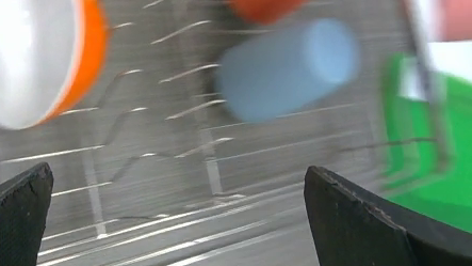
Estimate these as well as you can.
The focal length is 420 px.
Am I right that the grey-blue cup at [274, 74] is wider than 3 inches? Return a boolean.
false

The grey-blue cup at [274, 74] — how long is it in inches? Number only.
5

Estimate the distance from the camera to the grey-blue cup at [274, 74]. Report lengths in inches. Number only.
13

